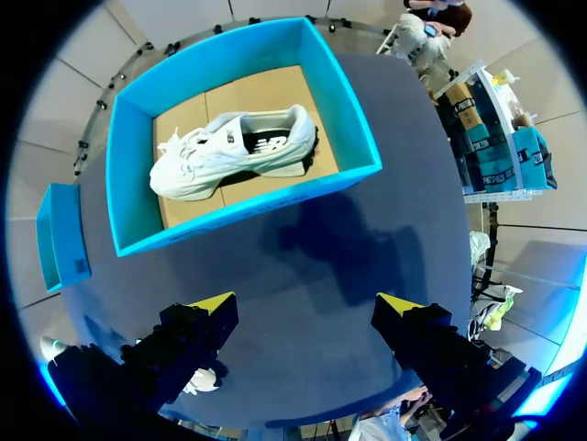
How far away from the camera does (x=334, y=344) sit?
34.9cm

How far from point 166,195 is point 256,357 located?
0.367 metres

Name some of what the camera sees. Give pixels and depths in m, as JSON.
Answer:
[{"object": "white shoe", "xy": [235, 152], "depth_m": 0.209}]

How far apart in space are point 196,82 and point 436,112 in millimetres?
555

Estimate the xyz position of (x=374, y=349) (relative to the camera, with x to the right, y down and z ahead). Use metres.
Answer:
(0.156, 0.283, 0.359)

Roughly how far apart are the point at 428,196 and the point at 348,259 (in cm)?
22.5

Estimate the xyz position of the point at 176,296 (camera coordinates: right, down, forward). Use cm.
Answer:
(-27.2, 14.7, 31.8)

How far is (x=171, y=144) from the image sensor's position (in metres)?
0.215

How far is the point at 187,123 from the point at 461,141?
139.1 cm

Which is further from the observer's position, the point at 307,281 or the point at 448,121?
the point at 448,121

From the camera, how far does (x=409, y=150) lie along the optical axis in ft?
1.131

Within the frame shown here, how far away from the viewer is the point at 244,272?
12.92 inches

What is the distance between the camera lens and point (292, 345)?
342mm

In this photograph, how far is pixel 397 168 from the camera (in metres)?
0.344

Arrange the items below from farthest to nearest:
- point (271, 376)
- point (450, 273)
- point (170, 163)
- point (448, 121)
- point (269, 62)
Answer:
point (448, 121) > point (450, 273) > point (271, 376) > point (269, 62) > point (170, 163)

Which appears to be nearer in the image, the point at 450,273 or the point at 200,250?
the point at 200,250

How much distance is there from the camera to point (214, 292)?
1.066 ft

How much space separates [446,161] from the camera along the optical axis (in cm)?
35.5
